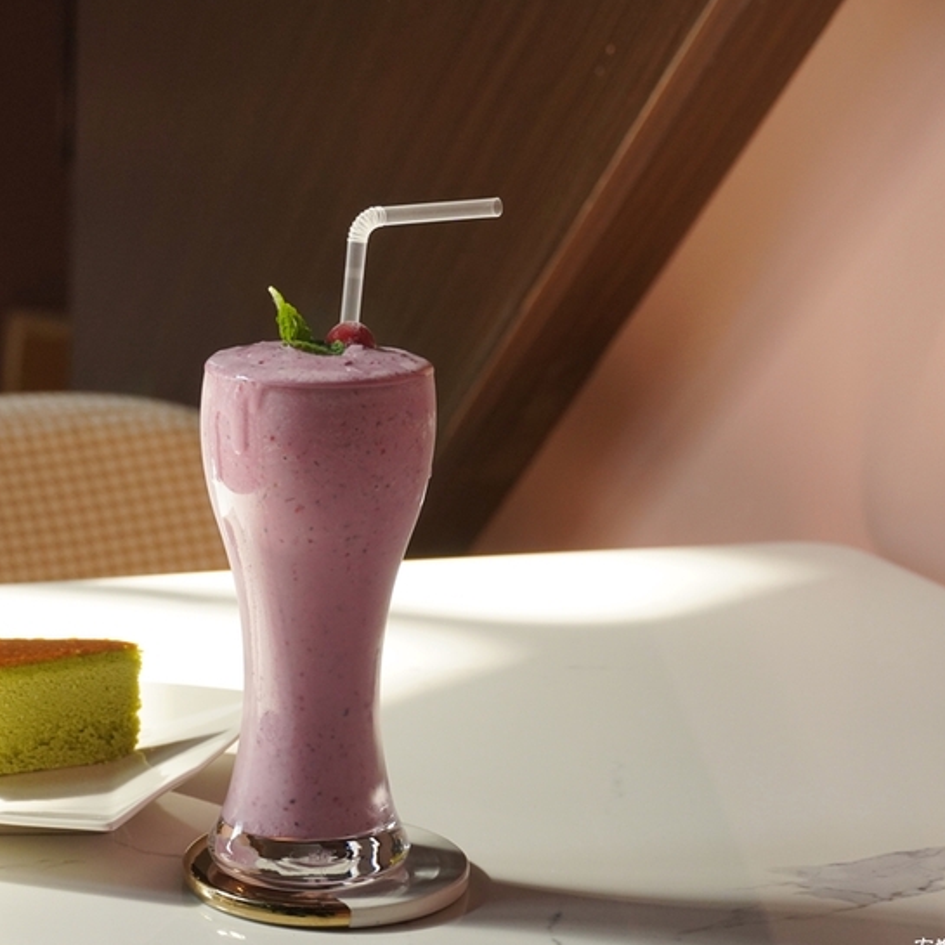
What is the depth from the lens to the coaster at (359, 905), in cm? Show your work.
Opposite edges: (187, 885), (471, 873)
True size across the line of sight ≈ 10.3 cm
Size in pixels = √((471 - 187)² + (885 - 873)²) = 284 px
Focal length ≈ 2860 px
Depth = focal length × true size / size in pixels = 2860 × 10.3 / 284 = 103.7 cm
